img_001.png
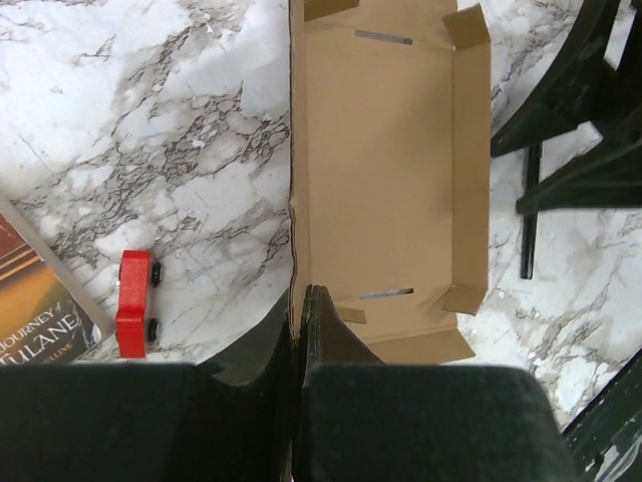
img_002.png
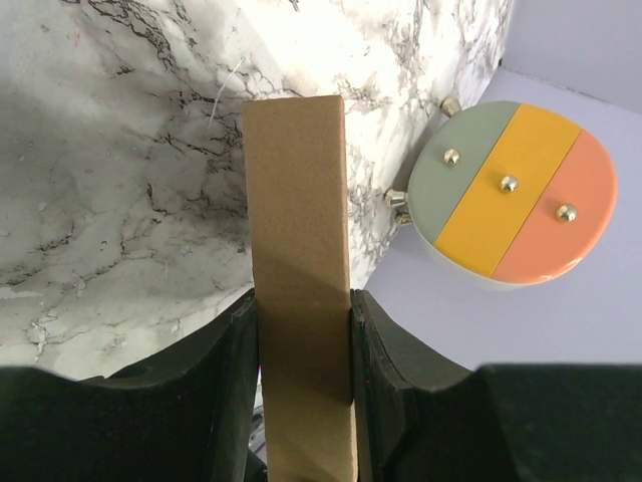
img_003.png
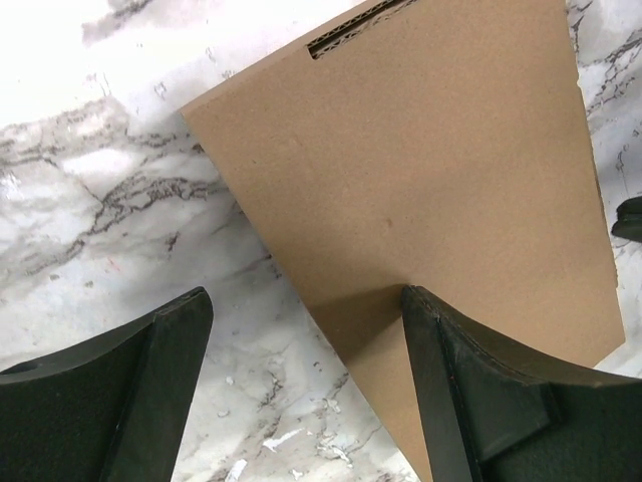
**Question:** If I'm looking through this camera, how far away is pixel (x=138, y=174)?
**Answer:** approx. 13.6 cm

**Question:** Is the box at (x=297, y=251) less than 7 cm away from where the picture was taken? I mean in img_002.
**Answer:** no

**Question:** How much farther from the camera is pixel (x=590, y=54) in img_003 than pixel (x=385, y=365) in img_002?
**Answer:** 10.7 cm

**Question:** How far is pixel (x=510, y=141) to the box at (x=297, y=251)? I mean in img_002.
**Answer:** approx. 46.8 cm

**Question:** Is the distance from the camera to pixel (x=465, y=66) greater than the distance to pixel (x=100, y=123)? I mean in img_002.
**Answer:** yes

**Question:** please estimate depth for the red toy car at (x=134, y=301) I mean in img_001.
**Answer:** approx. 23.6 cm

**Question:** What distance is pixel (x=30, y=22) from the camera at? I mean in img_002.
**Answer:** approx. 13.0 cm

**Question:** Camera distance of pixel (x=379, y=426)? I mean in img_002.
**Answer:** approx. 7.2 cm

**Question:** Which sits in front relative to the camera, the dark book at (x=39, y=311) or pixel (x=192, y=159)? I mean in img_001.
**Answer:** the dark book at (x=39, y=311)

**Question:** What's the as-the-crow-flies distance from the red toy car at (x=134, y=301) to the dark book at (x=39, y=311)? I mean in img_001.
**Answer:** approx. 5.8 cm

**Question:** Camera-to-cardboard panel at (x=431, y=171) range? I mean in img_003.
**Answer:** approx. 13.5 cm

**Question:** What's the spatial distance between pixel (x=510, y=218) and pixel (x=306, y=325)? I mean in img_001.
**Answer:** approx. 31.9 cm

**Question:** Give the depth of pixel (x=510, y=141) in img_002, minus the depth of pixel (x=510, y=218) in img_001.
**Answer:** 13.7 cm

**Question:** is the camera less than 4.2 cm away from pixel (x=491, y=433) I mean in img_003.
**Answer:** no

